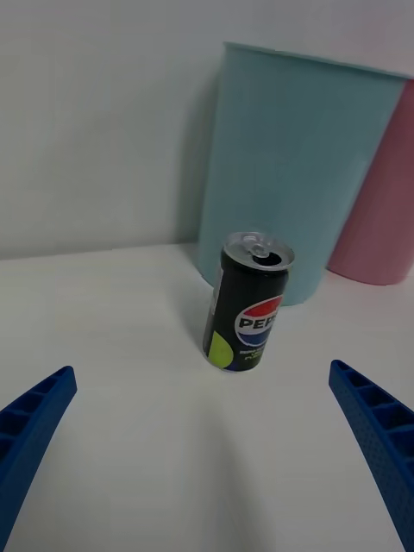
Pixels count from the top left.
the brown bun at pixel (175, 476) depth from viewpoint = brown bun not visible
the surface at (261, 30) depth value = 33.9 centimetres
can (x, y) = (246, 302)
further back: the surface at (258, 290) or the surface at (182, 112) = the surface at (182, 112)
